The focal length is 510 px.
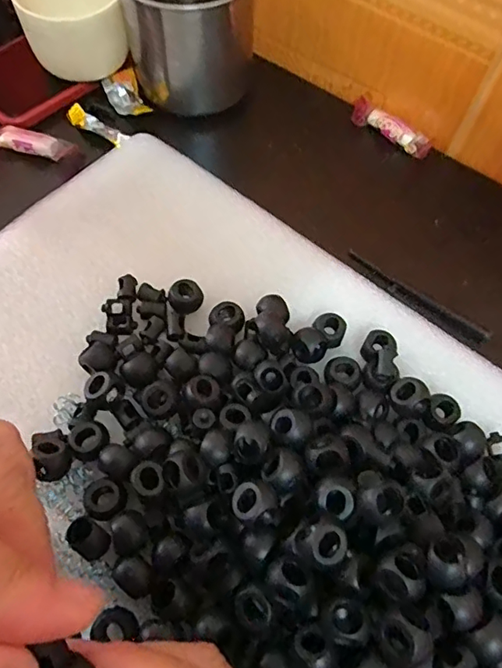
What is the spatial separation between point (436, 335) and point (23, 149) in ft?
0.89

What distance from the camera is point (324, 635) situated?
0.598 ft

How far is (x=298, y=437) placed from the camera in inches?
8.43

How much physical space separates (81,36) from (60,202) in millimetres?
105

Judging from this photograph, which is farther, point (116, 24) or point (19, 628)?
point (116, 24)

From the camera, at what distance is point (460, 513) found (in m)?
0.21

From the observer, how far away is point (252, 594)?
0.631 feet

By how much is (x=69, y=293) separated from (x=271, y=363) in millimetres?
119

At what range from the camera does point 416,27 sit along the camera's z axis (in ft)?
1.00

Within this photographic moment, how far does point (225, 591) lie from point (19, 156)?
28.1 cm

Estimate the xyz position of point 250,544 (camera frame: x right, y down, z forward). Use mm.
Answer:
(0, 82, 199)

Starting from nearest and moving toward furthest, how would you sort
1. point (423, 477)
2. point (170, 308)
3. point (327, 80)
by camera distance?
point (423, 477)
point (170, 308)
point (327, 80)

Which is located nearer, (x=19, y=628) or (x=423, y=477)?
(x=19, y=628)

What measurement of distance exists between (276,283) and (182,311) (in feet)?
0.18

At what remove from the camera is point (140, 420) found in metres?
0.23

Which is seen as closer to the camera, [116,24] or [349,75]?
[116,24]

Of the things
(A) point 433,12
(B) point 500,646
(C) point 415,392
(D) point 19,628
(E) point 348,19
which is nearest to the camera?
(D) point 19,628

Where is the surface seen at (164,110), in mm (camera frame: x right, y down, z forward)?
(-58, -150, 344)

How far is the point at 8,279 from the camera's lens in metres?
0.28

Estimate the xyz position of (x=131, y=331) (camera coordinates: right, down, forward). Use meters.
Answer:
(-0.060, -0.001, 0.259)

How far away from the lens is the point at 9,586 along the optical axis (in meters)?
0.11

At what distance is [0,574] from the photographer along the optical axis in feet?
0.36

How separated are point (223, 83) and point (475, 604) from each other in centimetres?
32.1
